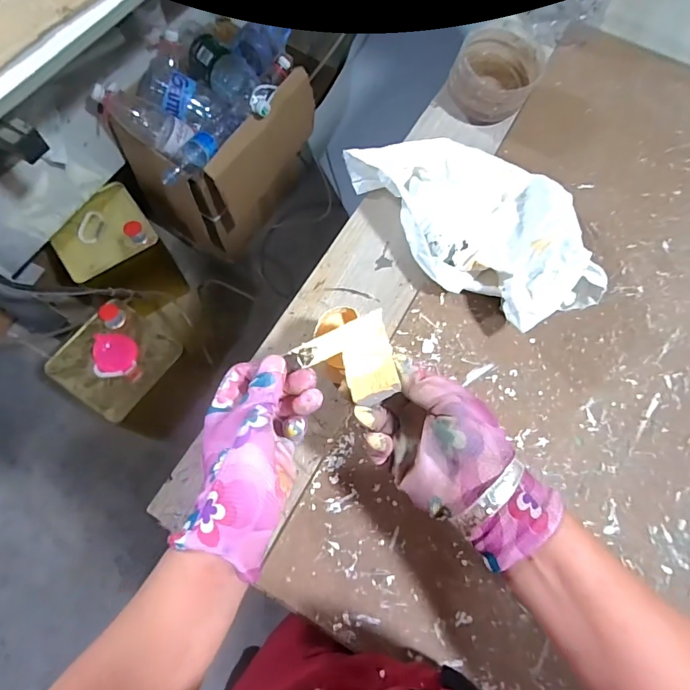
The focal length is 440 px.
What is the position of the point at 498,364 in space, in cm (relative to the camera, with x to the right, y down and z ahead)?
(15.8, 2.0, 45.5)

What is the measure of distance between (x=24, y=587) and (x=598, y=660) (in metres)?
1.498

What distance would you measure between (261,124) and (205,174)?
0.198 metres

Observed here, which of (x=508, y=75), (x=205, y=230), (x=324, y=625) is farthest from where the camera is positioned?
(x=205, y=230)

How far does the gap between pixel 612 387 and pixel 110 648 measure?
1.554ft

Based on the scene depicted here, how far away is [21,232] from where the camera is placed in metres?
1.084

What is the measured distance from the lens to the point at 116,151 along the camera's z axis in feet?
3.922

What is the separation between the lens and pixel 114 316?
1101mm

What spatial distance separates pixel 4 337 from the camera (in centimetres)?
141.6

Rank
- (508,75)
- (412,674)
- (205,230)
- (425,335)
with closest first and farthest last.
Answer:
(412,674) → (425,335) → (508,75) → (205,230)

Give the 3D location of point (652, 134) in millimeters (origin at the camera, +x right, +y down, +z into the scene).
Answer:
(402, -275, 577)

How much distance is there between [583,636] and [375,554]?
0.179 meters

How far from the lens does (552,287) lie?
1.387 ft

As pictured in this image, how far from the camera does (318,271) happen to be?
0.490m

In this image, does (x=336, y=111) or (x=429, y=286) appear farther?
(x=336, y=111)

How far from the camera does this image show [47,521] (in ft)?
4.169

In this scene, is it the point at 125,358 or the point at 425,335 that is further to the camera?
the point at 125,358

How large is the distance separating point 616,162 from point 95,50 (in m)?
1.172

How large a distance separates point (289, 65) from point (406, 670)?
1320 mm

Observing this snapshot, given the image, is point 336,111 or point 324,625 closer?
point 324,625

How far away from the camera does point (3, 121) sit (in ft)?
2.154

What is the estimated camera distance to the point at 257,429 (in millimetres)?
300

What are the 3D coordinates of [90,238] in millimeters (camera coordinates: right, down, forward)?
(-690, -287, 1195)
